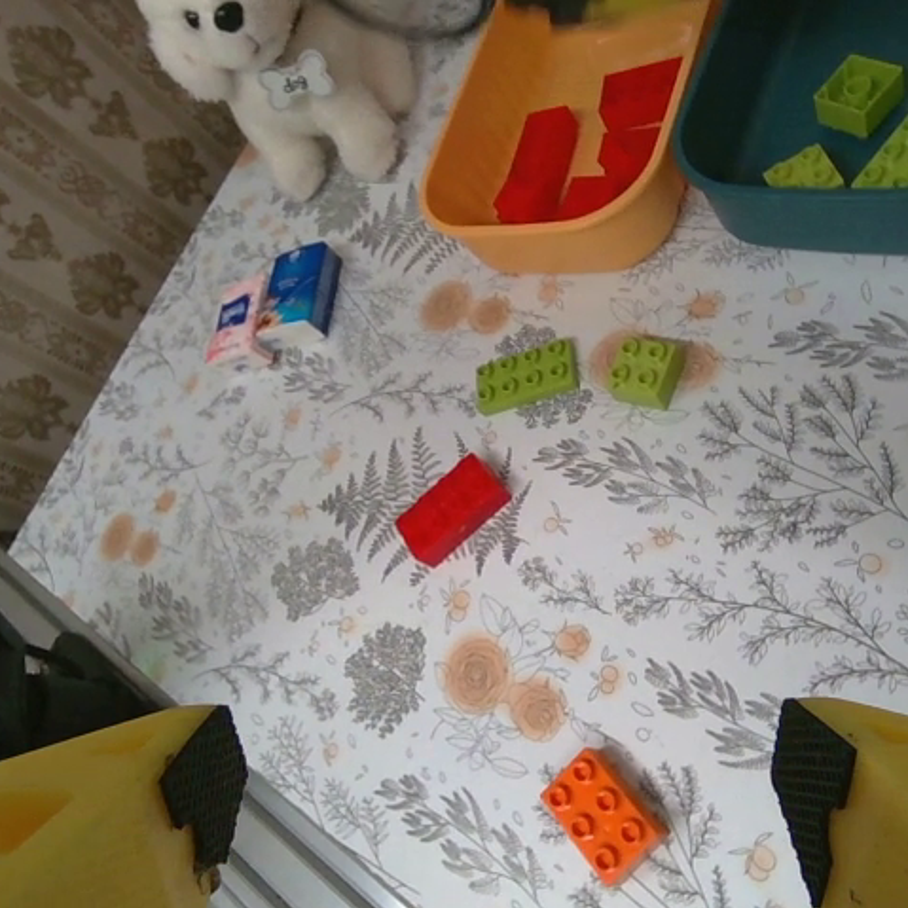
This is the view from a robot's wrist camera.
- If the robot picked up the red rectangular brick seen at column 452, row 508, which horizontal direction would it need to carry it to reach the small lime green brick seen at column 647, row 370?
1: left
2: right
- 2
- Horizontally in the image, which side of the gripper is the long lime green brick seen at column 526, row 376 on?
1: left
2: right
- 2
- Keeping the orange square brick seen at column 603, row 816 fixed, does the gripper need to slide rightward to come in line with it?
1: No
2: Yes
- 2
